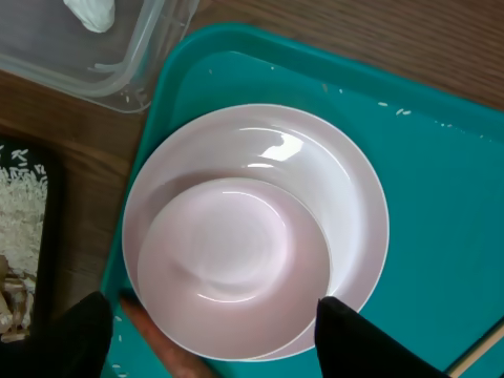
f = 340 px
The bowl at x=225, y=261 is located 161 mm from the end effector's fingertips.
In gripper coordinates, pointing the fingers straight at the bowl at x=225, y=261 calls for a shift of 8 mm to the right and 88 mm down.
